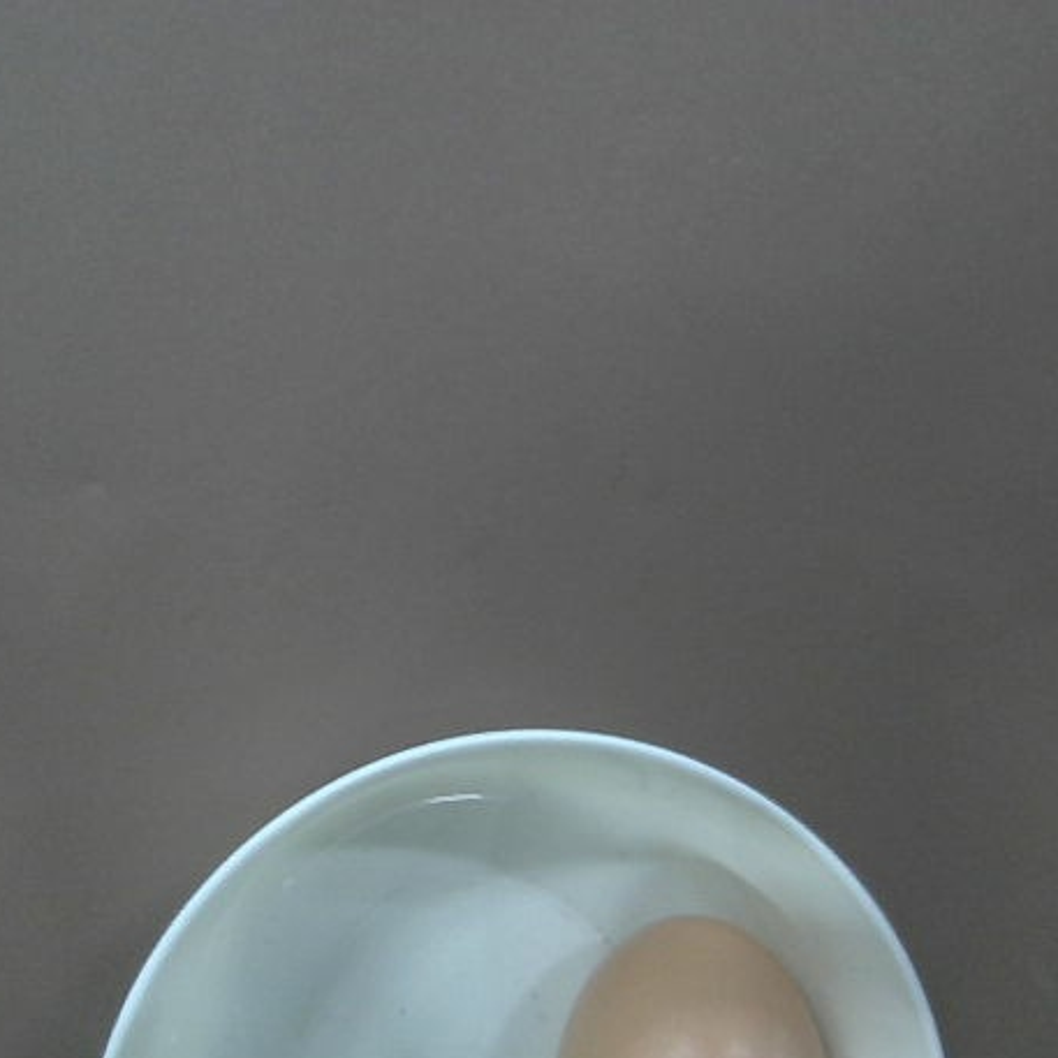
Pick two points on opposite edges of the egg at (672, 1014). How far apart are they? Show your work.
Real size ≈ 3.6 cm
Opposite edges: (572, 1014), (813, 1014)
Apparent size = 813 - 572 = 241 px
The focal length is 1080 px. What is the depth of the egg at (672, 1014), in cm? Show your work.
Distance = focal length × real size / apparent size = 1080 × 3.6 / 241 = 16.1 cm
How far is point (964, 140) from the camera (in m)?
0.203
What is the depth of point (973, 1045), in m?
0.195
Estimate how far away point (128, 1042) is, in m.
0.142
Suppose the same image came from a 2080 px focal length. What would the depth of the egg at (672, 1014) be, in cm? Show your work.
Distance = focal length × real size / apparent size = 2080 × 3.6 / 241 = 31.1 cm
